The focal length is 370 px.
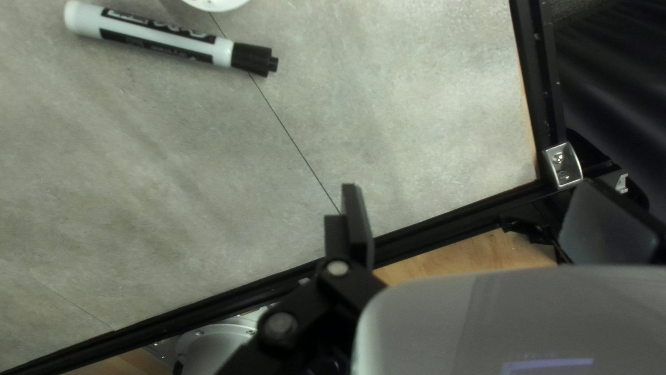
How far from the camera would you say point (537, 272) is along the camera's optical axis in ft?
0.269

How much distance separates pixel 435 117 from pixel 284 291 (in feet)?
0.705

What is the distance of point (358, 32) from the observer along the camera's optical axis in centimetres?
23.1

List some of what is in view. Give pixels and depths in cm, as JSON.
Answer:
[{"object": "black-and-white marker", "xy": [166, 35], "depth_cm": 21.5}]

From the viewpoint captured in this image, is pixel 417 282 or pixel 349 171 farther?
pixel 349 171

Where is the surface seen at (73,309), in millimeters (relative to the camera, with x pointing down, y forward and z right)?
(126, 395, -272)

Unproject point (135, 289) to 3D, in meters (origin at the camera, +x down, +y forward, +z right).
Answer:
(0.100, 0.377, -0.197)

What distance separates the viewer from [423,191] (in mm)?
308

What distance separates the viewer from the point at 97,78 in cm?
24.6

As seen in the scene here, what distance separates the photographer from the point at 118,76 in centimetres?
24.5

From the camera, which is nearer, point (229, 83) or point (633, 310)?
point (633, 310)

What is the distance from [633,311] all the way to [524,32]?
8.45 inches

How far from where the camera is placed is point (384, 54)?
24.0 cm

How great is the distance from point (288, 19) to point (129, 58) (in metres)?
0.105

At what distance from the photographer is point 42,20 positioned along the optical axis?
0.734 ft

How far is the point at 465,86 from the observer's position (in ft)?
0.833

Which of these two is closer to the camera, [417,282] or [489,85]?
[417,282]

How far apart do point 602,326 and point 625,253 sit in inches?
2.77
